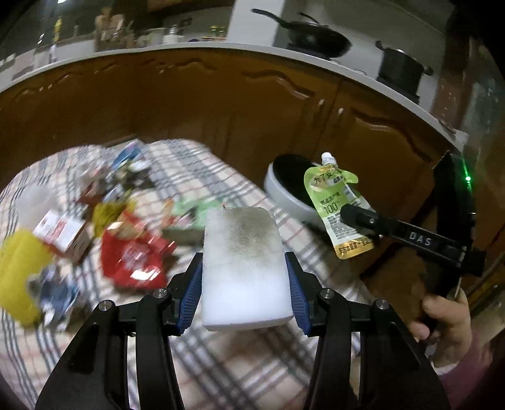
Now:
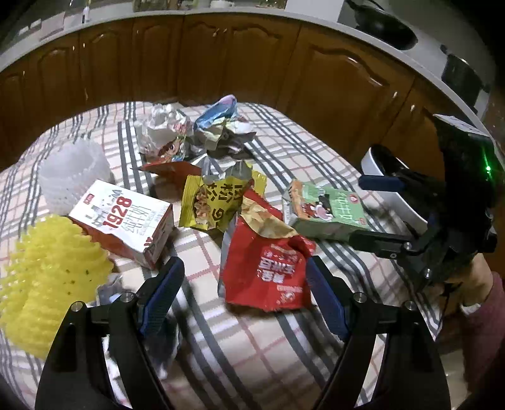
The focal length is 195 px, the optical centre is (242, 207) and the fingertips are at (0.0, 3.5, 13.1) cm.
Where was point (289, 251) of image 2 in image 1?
[137, 248]
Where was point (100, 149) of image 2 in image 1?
[53, 190]
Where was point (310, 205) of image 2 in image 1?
[175, 217]
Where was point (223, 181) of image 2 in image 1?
[105, 206]
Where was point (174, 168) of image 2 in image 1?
[93, 201]
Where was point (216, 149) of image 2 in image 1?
[127, 184]
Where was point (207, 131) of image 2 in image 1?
[117, 172]
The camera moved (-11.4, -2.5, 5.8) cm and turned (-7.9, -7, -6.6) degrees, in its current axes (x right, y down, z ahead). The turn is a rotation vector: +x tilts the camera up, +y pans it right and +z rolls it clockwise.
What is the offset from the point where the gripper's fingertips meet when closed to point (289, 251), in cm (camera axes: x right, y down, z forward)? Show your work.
In image 1: (137, 248)
Lens distortion: too large to triangulate
Depth by eye ≈ 12.8 cm
Right of the camera ≈ 3.2 cm
Down from the camera ≈ 3.0 cm
Offset = (right, down, depth) − fingertips = (3.2, 3.0, 12.8) − (0.0, 3.5, 13.1) = (3.2, -0.5, -0.3) cm
Is that point where the fingertips would close? maybe
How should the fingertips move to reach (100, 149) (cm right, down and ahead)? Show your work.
In image 1: (53, 190)
Lens distortion: too large to triangulate
Depth by eye ≈ 15.4 cm
Right of the camera ≈ -14.6 cm
Down from the camera ≈ -5.9 cm
Offset = (right, down, depth) − fingertips = (-14.6, -5.9, 15.4) − (0.0, 3.5, 13.1) = (-14.6, -9.4, 2.3) cm
Is that point where the fingertips would close? no
